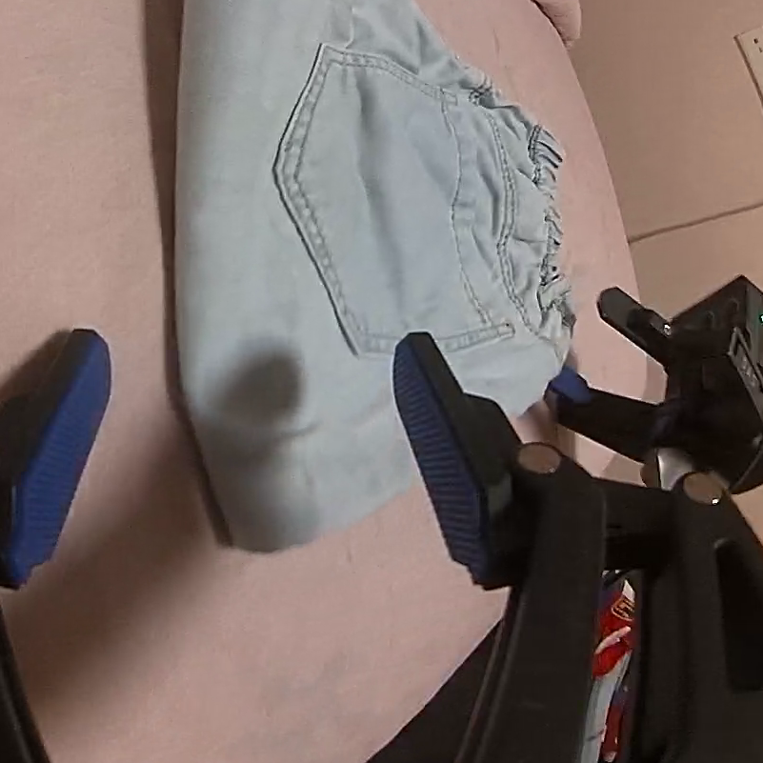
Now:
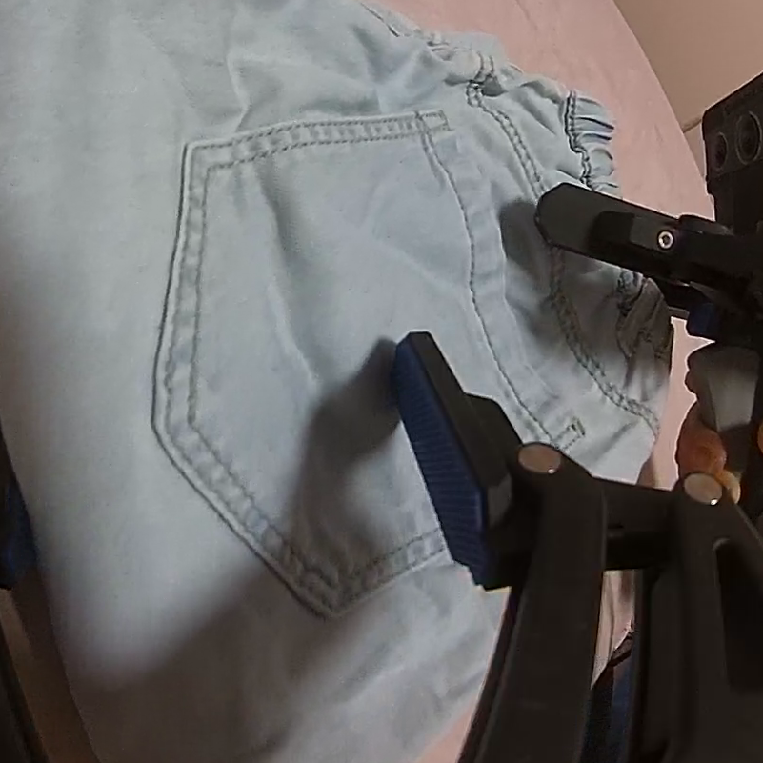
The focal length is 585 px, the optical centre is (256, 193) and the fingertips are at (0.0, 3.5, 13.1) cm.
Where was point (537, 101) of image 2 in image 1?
[514, 121]
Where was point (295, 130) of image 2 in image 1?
[378, 60]
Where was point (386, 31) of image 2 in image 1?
[425, 39]
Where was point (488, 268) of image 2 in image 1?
[465, 199]
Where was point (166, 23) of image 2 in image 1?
out of view
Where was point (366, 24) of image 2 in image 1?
[423, 23]
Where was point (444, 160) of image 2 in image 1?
[452, 121]
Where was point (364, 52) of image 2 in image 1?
[418, 40]
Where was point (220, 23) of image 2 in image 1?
out of view
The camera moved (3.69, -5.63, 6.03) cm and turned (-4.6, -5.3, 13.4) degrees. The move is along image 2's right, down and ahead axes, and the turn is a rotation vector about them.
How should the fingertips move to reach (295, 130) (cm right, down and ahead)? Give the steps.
Same point in image 1: (378, 60)
Lens distortion: small
Without the rotation = (378, 60) rotated by (4.6, 5.3, -13.4) degrees = (397, -26)
Disparity in y = -26 - 130 = -156 px
Pixels from centre = -26 - 193 = -219 px
Depth = (focal length * move down - pixels from centre * move ahead) / disparity = (585 * (-5.63) - (-219) * 6.03) / (-156) = (-3293.55 - (-1320.57)) / (-156) = -1972.98 / (-156) = 12.6 cm
Right of the camera = (x - centre x) * depth / focal length = (295 - 256) * 12.6 / 585 = 0.8 cm
Down from the camera = (y - centre y) * depth / focal length = (130 - 193) * 12.6 / 585 = -1.4 cm
Offset = (right, down, depth) - fingertips = (0.8, -1.4, 12.6) - (0.0, 3.5, 13.1) = (0.8, -4.9, -0.5) cm
Between the fingers? no
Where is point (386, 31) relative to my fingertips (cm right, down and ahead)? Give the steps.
Same point in image 1: (425, 39)
Lens distortion: too large to triangulate
Depth: about 15.6 cm
Right of the camera: about 3.6 cm
Down from the camera: about -4.5 cm
Offset = (right, down, depth) - fingertips = (3.6, -4.5, 15.6) - (0.0, 3.5, 13.1) = (3.6, -8.0, 2.5) cm
Between the fingers? no
